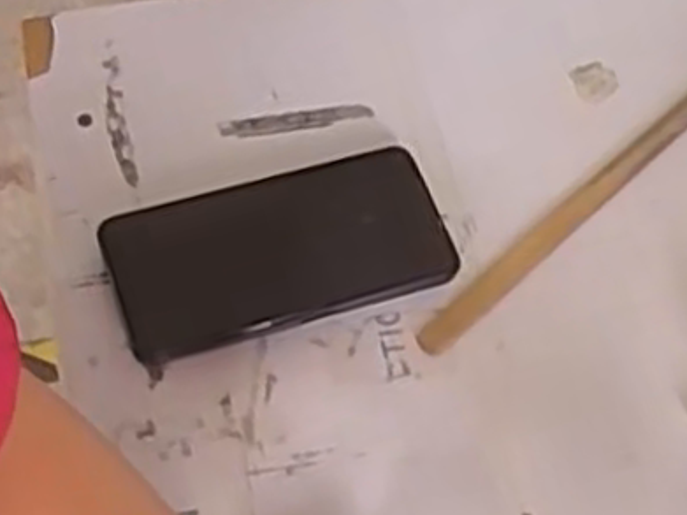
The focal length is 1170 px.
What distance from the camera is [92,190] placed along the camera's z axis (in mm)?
592

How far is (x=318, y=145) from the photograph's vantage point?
60.8 centimetres

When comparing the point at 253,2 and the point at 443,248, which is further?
the point at 253,2

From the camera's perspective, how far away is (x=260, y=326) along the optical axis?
55.6 cm

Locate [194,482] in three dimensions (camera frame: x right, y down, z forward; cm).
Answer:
(-6.9, 10.4, 53.5)

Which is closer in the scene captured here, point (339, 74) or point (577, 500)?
point (577, 500)

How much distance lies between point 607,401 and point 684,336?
55 mm

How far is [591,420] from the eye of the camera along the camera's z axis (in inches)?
22.24

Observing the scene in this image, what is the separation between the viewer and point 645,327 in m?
0.589

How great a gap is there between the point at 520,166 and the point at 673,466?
17.0cm

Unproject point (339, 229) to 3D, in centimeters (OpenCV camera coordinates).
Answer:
(-0.2, -1.4, 57.7)

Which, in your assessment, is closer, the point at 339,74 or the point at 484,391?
the point at 484,391

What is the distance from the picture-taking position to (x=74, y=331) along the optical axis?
55.3 centimetres

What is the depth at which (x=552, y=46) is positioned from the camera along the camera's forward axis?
0.657 m

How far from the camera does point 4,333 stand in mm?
389

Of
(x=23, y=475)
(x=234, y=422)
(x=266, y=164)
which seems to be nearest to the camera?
(x=23, y=475)

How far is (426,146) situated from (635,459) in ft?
0.621

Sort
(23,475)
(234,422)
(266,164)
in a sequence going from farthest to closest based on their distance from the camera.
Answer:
1. (266,164)
2. (234,422)
3. (23,475)

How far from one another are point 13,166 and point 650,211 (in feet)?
3.405

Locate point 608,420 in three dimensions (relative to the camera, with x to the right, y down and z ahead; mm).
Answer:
(124, 77, 565)

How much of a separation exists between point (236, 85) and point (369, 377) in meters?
0.175

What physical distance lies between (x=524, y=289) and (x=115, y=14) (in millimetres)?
266

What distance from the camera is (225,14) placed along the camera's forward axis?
64.7cm
